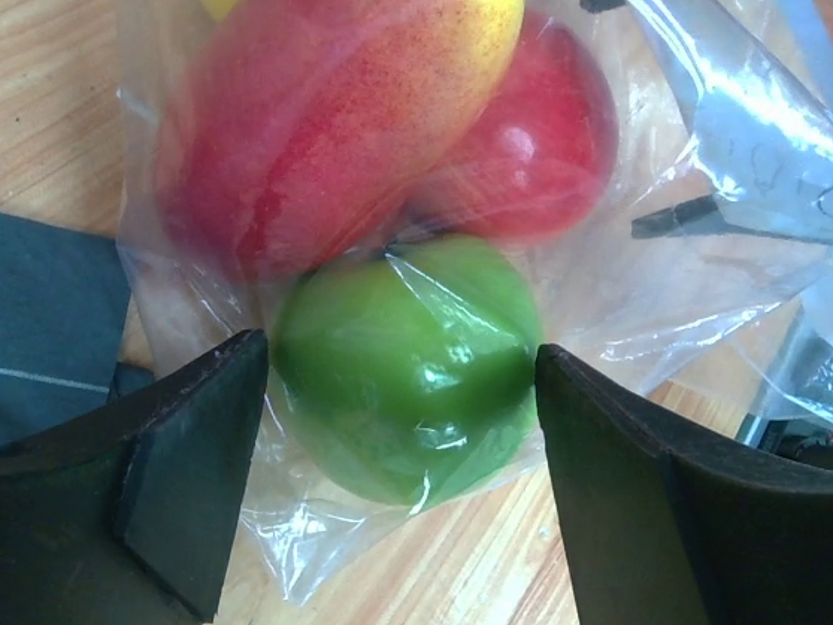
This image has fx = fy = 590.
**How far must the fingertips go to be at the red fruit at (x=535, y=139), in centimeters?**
6.2 centimeters, roughly.

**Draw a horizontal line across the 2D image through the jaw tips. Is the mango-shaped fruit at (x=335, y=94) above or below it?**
In the 2D image, the mango-shaped fruit at (x=335, y=94) is above the jaw tips.

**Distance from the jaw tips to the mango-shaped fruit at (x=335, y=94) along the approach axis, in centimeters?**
The mango-shaped fruit at (x=335, y=94) is 2.2 centimeters ahead.

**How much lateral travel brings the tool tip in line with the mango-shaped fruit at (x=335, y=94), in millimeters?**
13 millimeters left.

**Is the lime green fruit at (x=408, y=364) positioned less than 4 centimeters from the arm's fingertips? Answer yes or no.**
yes

